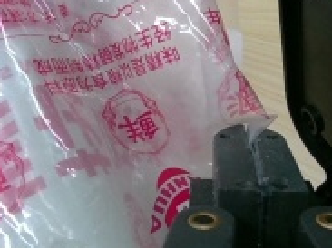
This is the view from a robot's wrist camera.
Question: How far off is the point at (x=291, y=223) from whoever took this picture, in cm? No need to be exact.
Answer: About 8 cm.

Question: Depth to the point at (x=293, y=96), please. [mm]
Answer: About 130 mm.

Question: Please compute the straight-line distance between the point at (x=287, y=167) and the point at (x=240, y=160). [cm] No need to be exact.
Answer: About 1 cm.

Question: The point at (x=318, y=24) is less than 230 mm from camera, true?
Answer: Yes.

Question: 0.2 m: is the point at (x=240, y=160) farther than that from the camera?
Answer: No.

